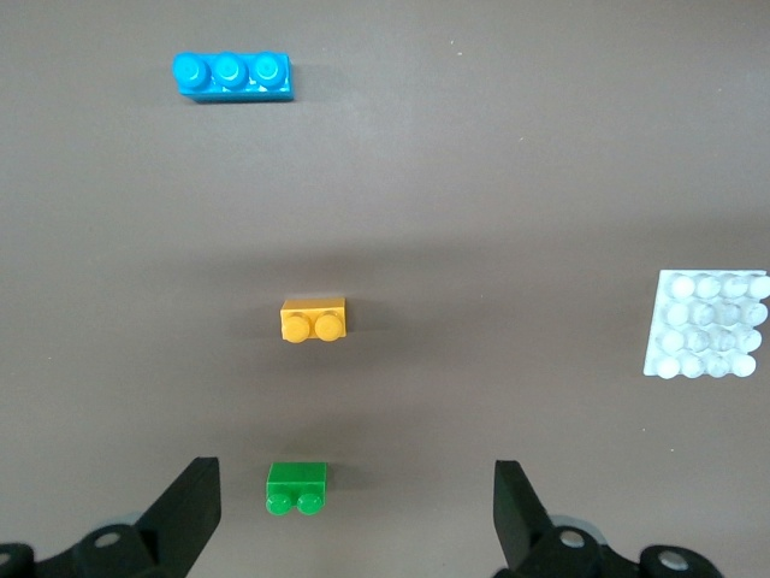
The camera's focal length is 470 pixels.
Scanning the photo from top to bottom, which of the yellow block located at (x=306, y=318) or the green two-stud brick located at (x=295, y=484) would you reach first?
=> the yellow block
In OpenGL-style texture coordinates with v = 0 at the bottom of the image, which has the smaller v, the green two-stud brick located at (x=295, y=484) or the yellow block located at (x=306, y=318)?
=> the green two-stud brick
